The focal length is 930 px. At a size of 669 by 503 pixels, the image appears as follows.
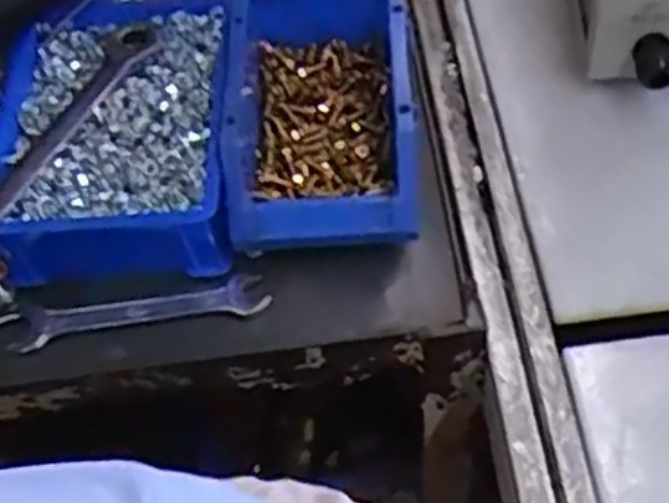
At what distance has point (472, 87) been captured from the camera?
661 millimetres

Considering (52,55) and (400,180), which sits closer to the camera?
(400,180)

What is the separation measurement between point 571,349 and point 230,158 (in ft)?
0.755

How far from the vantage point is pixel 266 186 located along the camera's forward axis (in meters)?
0.585

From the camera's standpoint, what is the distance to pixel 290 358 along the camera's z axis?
54.0 centimetres

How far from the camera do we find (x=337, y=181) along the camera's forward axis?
0.585 metres

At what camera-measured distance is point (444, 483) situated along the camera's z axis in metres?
0.659

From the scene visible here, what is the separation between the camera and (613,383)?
525 millimetres

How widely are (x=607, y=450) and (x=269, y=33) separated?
1.101ft

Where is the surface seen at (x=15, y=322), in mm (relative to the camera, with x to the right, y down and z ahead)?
(-190, 42, 566)

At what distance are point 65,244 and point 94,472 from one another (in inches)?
10.86

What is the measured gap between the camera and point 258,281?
0.568 m

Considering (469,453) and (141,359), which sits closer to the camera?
(141,359)

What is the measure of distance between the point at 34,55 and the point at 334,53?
196 mm

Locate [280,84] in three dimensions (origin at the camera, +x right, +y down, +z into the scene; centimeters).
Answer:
(-3.6, -11.0, 61.4)

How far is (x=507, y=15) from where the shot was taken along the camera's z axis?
0.702 meters

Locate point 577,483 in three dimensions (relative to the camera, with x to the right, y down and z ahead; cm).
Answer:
(12.9, 12.3, 49.4)

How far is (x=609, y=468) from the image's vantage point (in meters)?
0.495

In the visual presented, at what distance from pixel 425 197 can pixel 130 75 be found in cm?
20.9

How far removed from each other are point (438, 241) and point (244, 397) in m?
0.150
